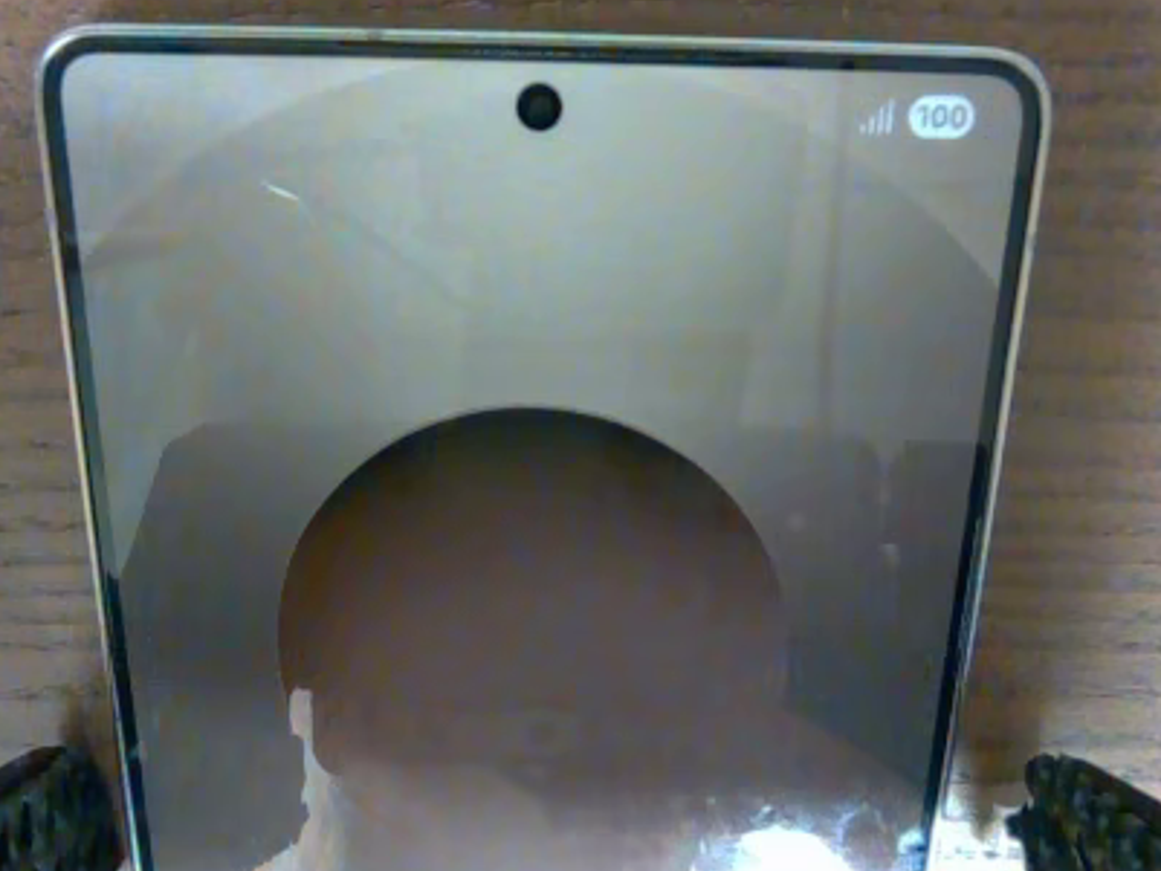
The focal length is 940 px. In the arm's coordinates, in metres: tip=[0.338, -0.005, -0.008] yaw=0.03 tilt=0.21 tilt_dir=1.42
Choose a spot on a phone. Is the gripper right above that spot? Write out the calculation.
Phone: at (539, 305)
Going straight down, the gripper lands at: (573, 808)
Error right in the picture ≈ -0.003 m
Error up in the picture ≈ 0.051 m
Picture right, in the arm's axes = (cos(yaw), sin(yaw)) = (cos(0.03), sin(0.03)) = (1.000, 0.030)
Picture up, in the arm's axes = (-sin(yaw), cos(yaw)) = (-0.030, 1.000)
Move = error right × picture right + error up × picture up = -0.003 × (1.000, 0.030) + 0.051 × (-0.030, 1.000) = (-0.005, 0.051) m
Goal = tip + move = (0.338, -0.005) + (-0.005, 0.051) = (0.333, 0.046) m
Length of the move = √((-0.005)² + 0.051²) = 0.051 m
Lined up (within 0.02 m)? 0.051 ≥ 0.02, so no
